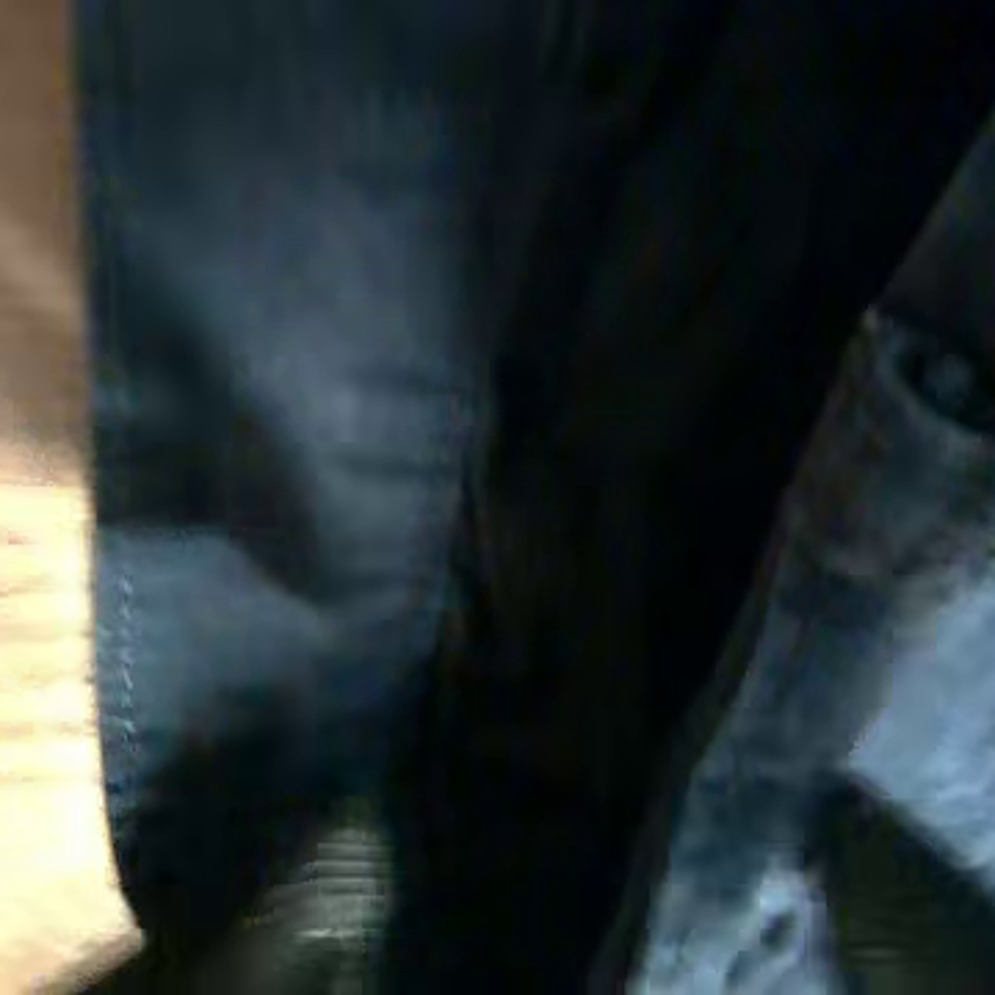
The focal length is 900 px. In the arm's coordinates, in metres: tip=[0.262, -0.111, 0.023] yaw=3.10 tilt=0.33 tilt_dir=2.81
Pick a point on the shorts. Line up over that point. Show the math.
Shorts: at (310, 415)
Going straight down, the gripper lands at: (519, 654)
Error right in the picture ~ -0.022 m
Error up in the picture ~ 0.036 m
Picture right, in the arm's axes = (cos(yaw), sin(yaw)) = (cos(3.10), sin(3.10)) = (-0.999, 0.042)
Picture up, in the arm's axes = (-sin(yaw), cos(yaw)) = (-0.042, -0.999)
Move = error right * picture right + error up * picture up = -0.022 * (-0.999, 0.042) + 0.036 * (-0.042, -0.999) = (0.020, -0.037) m
New position = tip + move = (0.262, -0.111) + (0.020, -0.037) = (0.282, -0.148) m
Length of the move = sqrt(0.020**2 + (-0.037)**2) = 0.042 m
Lined up to begin with (within 0.02 m)? 0.042 >= 0.02, so no
